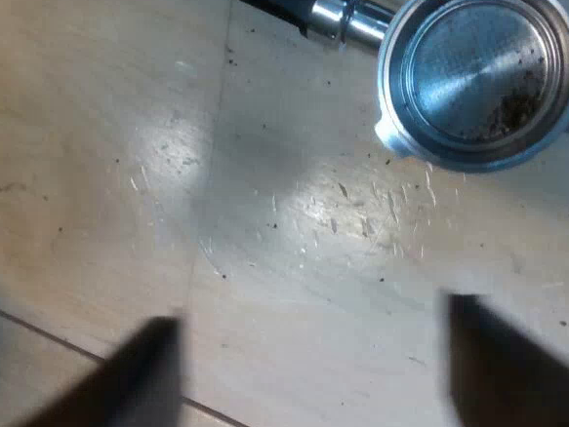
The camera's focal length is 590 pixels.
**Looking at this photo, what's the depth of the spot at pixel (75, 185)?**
28.7cm

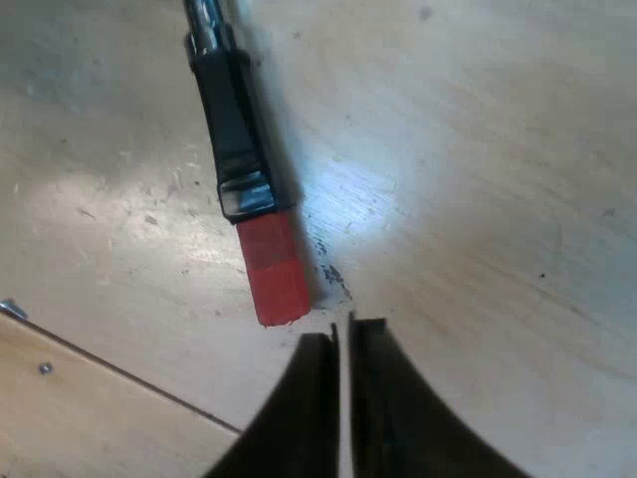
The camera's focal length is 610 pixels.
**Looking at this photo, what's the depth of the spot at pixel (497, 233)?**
26.6cm

